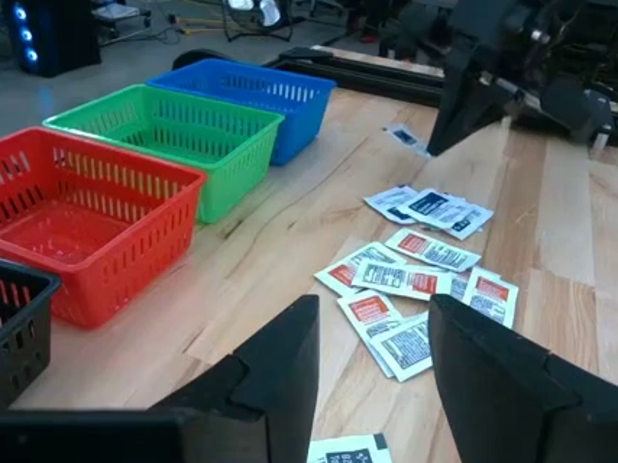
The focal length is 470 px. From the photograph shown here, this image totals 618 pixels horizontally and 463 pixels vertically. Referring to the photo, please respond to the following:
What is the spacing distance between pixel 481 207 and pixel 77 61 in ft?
12.03

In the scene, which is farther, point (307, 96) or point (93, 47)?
point (93, 47)

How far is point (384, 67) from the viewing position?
67.9 cm

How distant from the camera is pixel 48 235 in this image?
0.34 metres

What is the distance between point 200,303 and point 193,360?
0.145ft

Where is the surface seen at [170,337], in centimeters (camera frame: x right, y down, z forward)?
(-7.7, 6.0, 26.6)

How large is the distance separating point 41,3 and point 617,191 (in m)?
3.55

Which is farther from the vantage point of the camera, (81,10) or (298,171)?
(81,10)

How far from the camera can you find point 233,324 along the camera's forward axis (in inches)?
10.81

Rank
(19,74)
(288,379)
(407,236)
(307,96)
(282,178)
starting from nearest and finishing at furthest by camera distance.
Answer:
(288,379), (407,236), (282,178), (307,96), (19,74)

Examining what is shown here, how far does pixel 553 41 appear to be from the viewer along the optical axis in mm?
351

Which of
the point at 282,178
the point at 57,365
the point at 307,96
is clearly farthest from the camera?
the point at 307,96

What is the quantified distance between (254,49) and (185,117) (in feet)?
11.31

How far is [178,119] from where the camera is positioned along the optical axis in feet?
1.43

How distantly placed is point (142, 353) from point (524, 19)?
329mm

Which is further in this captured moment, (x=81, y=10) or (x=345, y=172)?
(x=81, y=10)

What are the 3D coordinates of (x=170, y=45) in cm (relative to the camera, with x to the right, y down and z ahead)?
(-114.2, -153.6, 394.4)

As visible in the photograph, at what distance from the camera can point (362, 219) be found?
37.4 centimetres

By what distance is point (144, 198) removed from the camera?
334mm

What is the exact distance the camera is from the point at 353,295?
297 mm

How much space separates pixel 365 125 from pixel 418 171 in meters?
0.12

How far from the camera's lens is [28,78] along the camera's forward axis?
319.6 cm

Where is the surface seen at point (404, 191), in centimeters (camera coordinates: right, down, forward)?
(8.5, -3.5, 41.2)
